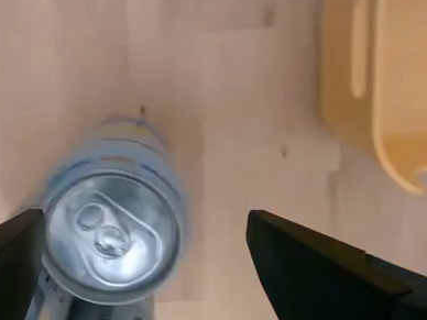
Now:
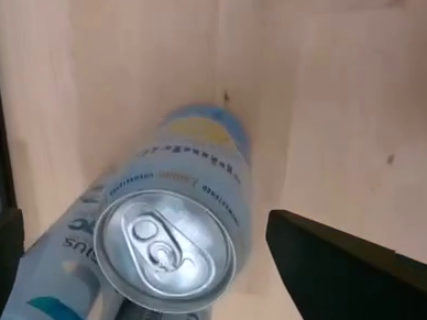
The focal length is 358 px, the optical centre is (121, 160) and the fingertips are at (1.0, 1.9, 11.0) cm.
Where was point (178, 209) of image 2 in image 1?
[121, 190]
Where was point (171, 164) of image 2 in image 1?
[107, 150]
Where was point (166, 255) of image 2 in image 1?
[114, 240]
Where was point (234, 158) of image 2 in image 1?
[162, 149]
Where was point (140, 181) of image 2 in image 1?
[80, 168]
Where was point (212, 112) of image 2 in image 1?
[133, 121]
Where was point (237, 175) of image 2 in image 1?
[167, 160]
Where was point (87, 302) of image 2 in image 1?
[33, 313]
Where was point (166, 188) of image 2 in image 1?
[108, 168]
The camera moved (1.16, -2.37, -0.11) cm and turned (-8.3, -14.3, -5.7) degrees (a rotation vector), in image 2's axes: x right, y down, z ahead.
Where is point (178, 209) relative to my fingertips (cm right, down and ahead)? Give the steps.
Same point in image 1: (121, 190)
Lens distortion: small
Without the rotation = (121, 190) rotated by (8.3, 14.3, 5.7) degrees = (212, 142)
Shift in y = 142 - 209 = -67 px
Pixels from centre = 142 - 160 = -18 px
Depth = (focal length * move down - pixels from centre * move ahead) / shift = (358 * (-2.37) - (-18) * (-0.11)) / (-67) = (-848.46 - 1.98) / (-67) = -850.44 / (-67) = 12.7 cm
Right of the camera = (x - centre x) * depth / focal length = (178 - 121) * 12.7 / 358 = 2.0 cm
Down from the camera = (y - centre y) * depth / focal length = (209 - 160) * 12.7 / 358 = 1.7 cm
From the fingertips = (right, down, depth) - fingertips = (2.0, 1.7, 12.7) - (1.0, 1.9, 11.0) = (1.0, -0.2, 1.7) cm
Between the fingers? no
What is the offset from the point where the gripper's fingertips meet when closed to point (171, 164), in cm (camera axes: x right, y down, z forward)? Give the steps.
Same point in image 1: (107, 150)
Lens distortion: small
Without the rotation = (107, 150) rotated by (8.3, 14.3, 5.7) degrees = (202, 100)
Shift in y = 100 - 164 = -64 px
Pixels from centre = 100 - 160 = -60 px
Depth = (focal length * move down - pixels from centre * move ahead) / shift = (358 * (-2.37) - (-60) * (-0.11)) / (-64) = (-848.46 - 6.6) / (-64) = -855.06 / (-64) = 13.4 cm
Right of the camera = (x - centre x) * depth / focal length = (171 - 121) * 13.4 / 358 = 1.9 cm
Down from the camera = (y - centre y) * depth / focal length = (164 - 160) * 13.4 / 358 = 0.1 cm
From the fingertips = (right, down, depth) - fingertips = (1.9, 0.1, 13.4) - (1.0, 1.9, 11.0) = (0.9, -1.8, 2.4) cm
Between the fingers? no
